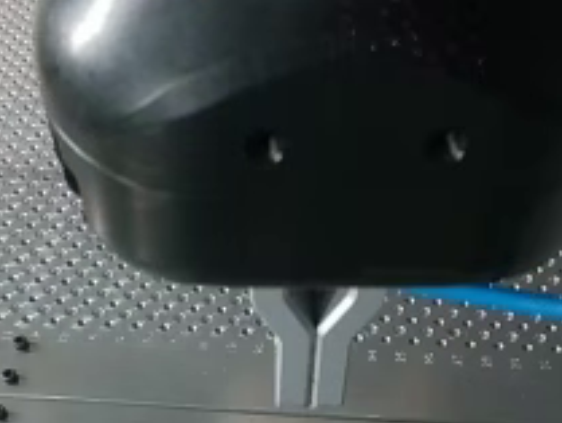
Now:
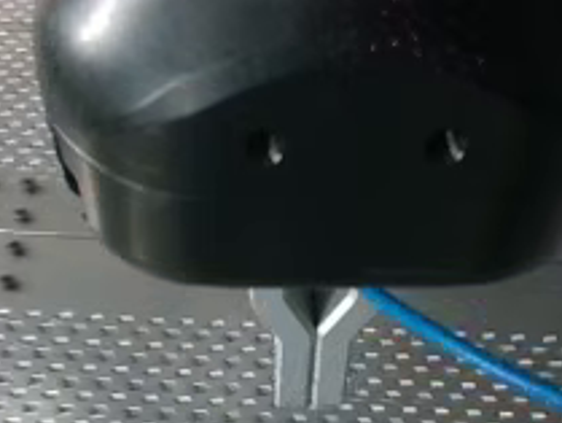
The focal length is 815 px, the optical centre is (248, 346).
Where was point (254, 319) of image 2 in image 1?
out of view
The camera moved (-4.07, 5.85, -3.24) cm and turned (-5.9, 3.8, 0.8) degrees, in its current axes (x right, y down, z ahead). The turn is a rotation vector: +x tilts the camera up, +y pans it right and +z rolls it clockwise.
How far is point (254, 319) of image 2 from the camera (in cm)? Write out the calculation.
Match in image 1: out of view, so can't triangulate
Depth by eye ≈ 54.0 cm
